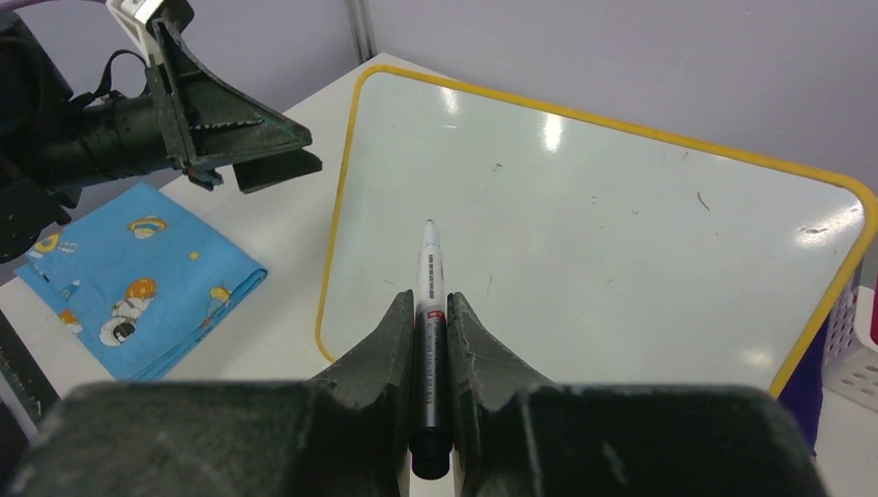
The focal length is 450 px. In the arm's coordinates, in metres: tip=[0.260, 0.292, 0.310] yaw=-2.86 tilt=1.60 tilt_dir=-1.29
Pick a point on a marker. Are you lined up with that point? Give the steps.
Marker: pixel (430, 260)
Going straight down, the gripper lands at: (431, 300)
Error right in the image ≈ -0.002 m
Error up in the image ≈ 0.029 m
Image right, in the arm's axes = (cos(yaw), sin(yaw)) = (cos(-2.86), sin(-2.86)) = (-0.961, -0.278)
Image up, in the arm's axes = (-sin(yaw), cos(yaw)) = (0.278, -0.961)
Move = error right · image right + error up · image up = -0.002 · (-0.961, -0.278) + 0.029 · (0.278, -0.961) = (0.010, -0.027) m
Goal = tip + move = (0.260, 0.292) + (0.010, -0.027) = (0.270, 0.265) m
Distance to move = √(0.010² + (-0.027)²) = 0.029 m
Lined up (within 0.02 m)? 0.029 ≥ 0.02, so no
